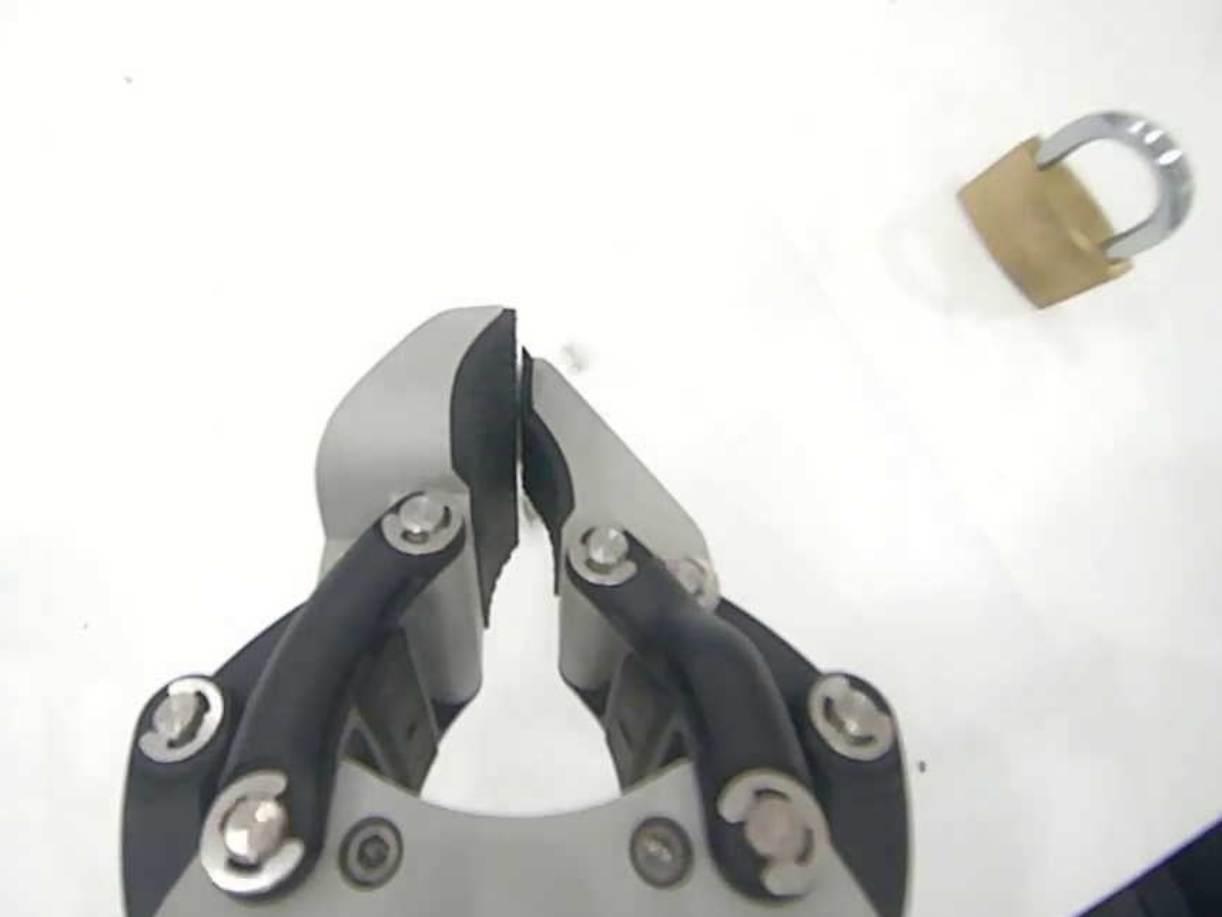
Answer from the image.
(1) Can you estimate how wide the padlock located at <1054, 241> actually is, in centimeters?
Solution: I'd estimate 4.1cm.
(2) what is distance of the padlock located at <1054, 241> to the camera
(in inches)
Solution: It's 7.3in away.
